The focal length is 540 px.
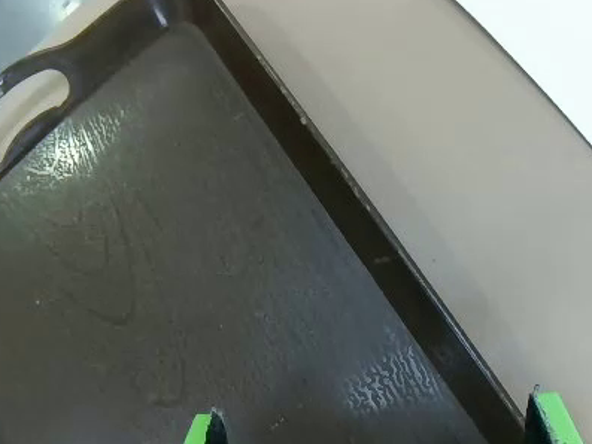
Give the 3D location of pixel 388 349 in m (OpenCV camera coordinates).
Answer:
(0.040, 0.056, 0.231)

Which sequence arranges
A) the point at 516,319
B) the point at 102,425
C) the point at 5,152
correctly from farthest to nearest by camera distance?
the point at 5,152
the point at 102,425
the point at 516,319

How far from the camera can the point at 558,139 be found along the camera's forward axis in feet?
0.768

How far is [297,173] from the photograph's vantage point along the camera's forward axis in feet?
0.847

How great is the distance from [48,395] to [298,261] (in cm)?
16.5

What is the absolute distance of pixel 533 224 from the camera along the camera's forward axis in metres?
0.230

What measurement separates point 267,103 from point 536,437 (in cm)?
19.4

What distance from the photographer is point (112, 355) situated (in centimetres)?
26.7

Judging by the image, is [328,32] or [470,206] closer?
[470,206]

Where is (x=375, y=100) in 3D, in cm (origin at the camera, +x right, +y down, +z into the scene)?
(3.8, -6.1, 26.2)

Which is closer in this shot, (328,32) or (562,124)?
(562,124)

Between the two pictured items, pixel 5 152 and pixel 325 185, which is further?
pixel 5 152

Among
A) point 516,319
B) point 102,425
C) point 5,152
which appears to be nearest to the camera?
point 516,319

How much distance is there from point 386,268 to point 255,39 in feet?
0.489

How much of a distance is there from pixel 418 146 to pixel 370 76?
0.148 ft

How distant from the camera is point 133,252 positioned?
0.901 feet

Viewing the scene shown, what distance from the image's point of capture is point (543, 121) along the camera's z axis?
238 millimetres

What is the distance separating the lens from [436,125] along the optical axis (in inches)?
9.89

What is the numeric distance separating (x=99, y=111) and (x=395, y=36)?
17.3cm

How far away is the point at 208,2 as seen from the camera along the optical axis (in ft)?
0.878

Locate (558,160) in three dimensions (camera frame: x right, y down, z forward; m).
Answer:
(0.123, -0.030, 0.233)

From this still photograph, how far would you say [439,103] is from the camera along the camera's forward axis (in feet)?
0.830

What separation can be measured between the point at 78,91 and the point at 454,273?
0.238 metres
